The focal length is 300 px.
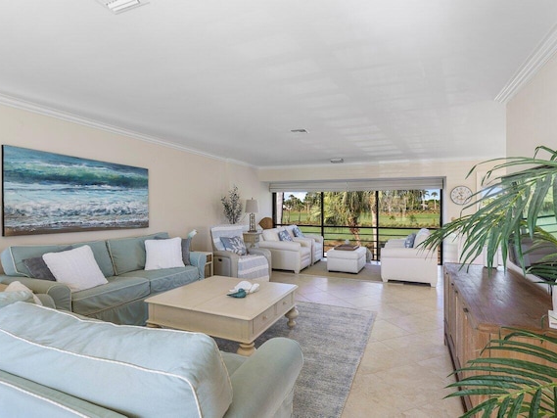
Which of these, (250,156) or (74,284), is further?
(250,156)

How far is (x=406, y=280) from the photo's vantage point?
5.12 metres

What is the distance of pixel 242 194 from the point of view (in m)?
6.77

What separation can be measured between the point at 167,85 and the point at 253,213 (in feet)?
14.6

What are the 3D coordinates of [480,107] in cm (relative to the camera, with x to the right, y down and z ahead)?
(203, -103, 302)

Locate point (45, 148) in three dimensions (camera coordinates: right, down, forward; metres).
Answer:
(-2.48, -0.65, 3.26)

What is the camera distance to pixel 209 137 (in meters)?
4.42

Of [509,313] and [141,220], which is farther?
[141,220]

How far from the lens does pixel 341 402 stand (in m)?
2.03

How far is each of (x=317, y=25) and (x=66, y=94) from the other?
244 cm

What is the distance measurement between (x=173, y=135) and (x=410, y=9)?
141 inches

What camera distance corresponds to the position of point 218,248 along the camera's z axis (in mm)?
5121

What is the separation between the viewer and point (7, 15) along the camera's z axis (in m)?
1.66

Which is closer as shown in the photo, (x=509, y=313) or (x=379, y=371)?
(x=509, y=313)

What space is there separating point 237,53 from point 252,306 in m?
1.99

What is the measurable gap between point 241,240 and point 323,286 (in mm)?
1661

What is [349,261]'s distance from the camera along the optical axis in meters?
5.85

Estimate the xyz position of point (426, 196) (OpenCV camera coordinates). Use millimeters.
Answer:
(3463, -298, 7027)

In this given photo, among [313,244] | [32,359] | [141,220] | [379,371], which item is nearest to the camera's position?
[32,359]

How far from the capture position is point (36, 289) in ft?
8.00

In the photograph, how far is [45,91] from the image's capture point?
2748mm

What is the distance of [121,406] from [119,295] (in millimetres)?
2533

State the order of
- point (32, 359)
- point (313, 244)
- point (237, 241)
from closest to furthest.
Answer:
1. point (32, 359)
2. point (237, 241)
3. point (313, 244)
